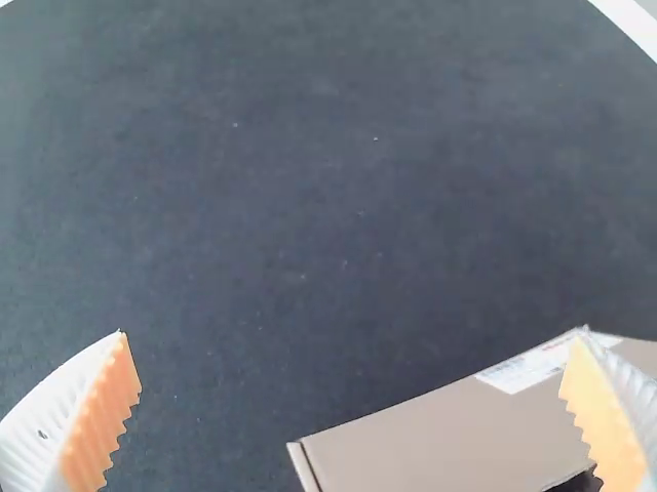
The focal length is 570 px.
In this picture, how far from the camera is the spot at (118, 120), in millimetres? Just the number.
468
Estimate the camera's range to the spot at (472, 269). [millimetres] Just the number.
412
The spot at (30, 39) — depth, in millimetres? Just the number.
537
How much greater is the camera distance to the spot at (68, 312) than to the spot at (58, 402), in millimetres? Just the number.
277
